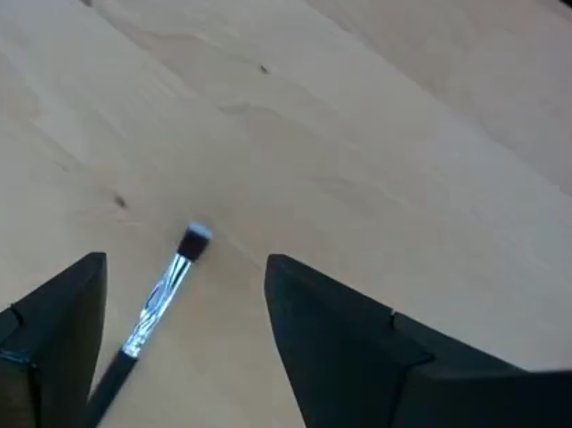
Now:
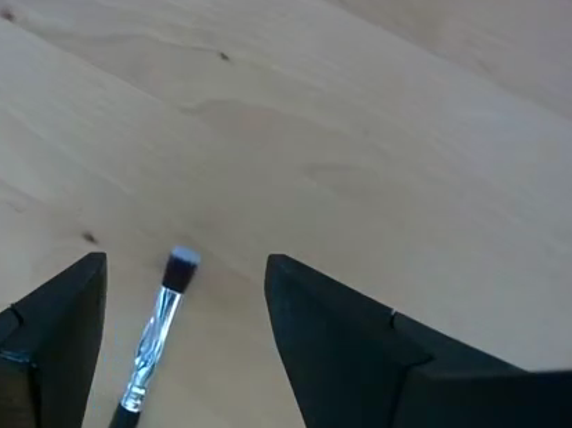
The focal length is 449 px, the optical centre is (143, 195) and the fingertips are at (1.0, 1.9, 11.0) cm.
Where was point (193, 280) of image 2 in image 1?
[205, 252]
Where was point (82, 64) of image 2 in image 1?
[142, 54]
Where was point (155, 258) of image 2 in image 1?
[173, 229]
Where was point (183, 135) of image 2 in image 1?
[216, 130]
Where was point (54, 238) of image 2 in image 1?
[90, 199]
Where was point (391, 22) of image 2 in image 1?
[407, 66]
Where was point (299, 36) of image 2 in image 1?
[328, 63]
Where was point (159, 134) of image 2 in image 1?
[197, 125]
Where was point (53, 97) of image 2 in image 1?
[112, 77]
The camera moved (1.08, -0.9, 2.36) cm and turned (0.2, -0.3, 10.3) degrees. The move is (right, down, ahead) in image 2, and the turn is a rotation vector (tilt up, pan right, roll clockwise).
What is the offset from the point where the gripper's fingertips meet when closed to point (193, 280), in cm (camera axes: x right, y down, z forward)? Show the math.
Match in image 1: (205, 252)
Lens distortion: small
Corrected for the turn = (205, 252) rotated by (-0.2, 0.3, -10.3) degrees = (217, 241)
Disparity in y = 241 − 280 = -39 px
Pixels from centre = 241 − 195 = 46 px
Depth = (focal length × move down − pixels from centre × move ahead) ÷ disparity = (449 × (-0.9) − 46 × 2.36) ÷ (-39) = (-404.1 − 108.56) ÷ (-39) = -512.66 ÷ (-39) = 13.1 cm
Right of the camera = (x − centre x) × depth ÷ focal length = (193 − 143) × 13.1 ÷ 449 = 1.5 cm
Down from the camera = (y − centre y) × depth ÷ focal length = (280 − 195) × 13.1 ÷ 449 = 2.5 cm
From the fingertips = (right, down, depth) − fingertips = (1.5, 2.5, 13.1) − (1.0, 1.9, 11.0) = (0.5, 0.6, 2.1) cm
Between the fingers? no
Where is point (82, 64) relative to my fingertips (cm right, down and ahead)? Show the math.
Match in image 1: (142, 54)
Lens distortion: small
Corrected for the turn = (142, 54) rotated by (-0.2, 0.3, -10.3) degrees = (119, 58)
Disparity in x = 119 − 82 = 37 px
Pixels from centre = 119 − 143 = -24 px
Depth = (focal length × move right − pixels from centre × move ahead) ÷ disparity = (449 × 1.08 − (-24) × 2.36) ÷ 37 = (484.92 − (-56.64)) ÷ 37 = 541.56 ÷ 37 = 14.6 cm
Right of the camera = (x − centre x) × depth ÷ focal length = (82 − 143) × 14.6 ÷ 449 = -2.0 cm
Down from the camera = (y − centre y) × depth ÷ focal length = (64 − 195) × 14.6 ÷ 449 = -4.3 cm
From the fingertips = (right, down, depth) − fingertips = (-2.0, -4.3, 14.6) − (1.0, 1.9, 11.0) = (-3.0, -6.2, 3.6) cm
Between the fingers? no
